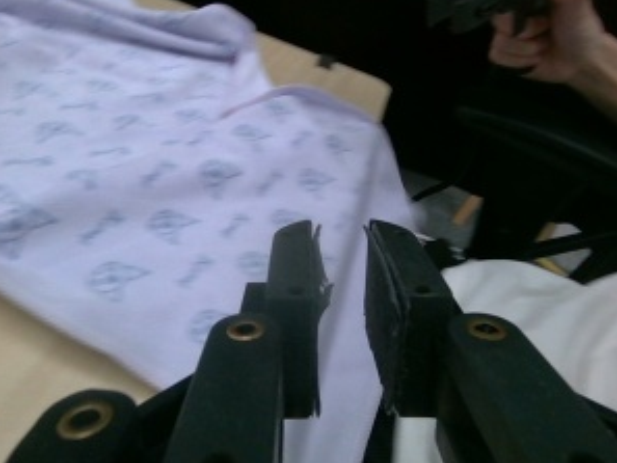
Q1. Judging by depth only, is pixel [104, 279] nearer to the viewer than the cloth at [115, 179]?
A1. Yep

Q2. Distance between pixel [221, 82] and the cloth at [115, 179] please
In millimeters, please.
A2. 202 mm

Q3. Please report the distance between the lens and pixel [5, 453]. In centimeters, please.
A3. About 16.7 cm.

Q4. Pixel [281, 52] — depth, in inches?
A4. Roughly 22.2 in from the viewpoint.

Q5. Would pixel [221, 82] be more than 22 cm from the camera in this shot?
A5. Yep

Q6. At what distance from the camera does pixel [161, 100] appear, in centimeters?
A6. It's roughly 39.2 cm from the lens.

